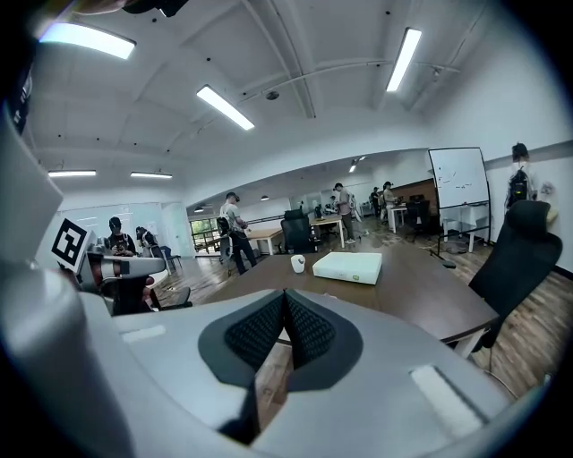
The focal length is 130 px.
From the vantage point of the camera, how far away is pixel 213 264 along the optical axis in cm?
378.4

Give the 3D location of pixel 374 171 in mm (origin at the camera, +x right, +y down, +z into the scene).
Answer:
(3527, -2093, 4720)

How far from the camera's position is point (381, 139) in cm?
241.9

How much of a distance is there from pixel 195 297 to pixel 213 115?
3.898 meters

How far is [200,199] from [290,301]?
17.291 feet

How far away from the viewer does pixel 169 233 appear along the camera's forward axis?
4.434 m

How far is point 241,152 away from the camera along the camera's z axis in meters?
3.549

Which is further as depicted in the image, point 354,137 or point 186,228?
point 186,228

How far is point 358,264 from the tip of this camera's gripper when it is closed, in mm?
640

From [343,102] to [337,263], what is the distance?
3.627m

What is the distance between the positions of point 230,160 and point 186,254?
13.785ft

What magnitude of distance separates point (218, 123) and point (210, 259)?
4.219 m

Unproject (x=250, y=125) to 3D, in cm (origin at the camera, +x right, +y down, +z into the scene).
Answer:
(-68.4, -178.8, 211.9)

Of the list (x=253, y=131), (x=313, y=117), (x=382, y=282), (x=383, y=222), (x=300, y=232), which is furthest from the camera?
(x=383, y=222)

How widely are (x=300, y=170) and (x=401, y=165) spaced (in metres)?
3.336

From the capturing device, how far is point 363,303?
41.8 centimetres

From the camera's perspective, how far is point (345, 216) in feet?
11.479

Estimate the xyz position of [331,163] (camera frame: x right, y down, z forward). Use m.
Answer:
(1.077, -1.457, 3.051)

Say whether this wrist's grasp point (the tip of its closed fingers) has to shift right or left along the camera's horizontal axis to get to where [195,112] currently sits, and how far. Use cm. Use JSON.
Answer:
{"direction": "left", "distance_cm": 204.4}

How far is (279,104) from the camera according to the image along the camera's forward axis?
247.1 centimetres

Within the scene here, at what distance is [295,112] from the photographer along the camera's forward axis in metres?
2.796

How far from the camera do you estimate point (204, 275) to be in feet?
9.568

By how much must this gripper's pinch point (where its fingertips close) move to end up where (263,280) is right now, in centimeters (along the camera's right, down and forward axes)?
(-14.0, 30.3, 68.3)

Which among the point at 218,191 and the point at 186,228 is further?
the point at 186,228

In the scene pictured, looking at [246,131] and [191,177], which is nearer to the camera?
[246,131]

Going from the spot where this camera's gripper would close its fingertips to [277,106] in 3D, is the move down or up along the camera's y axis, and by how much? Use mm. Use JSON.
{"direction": "up", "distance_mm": 2733}

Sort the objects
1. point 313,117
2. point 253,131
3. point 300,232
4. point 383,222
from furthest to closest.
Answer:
point 383,222 > point 253,131 > point 313,117 > point 300,232
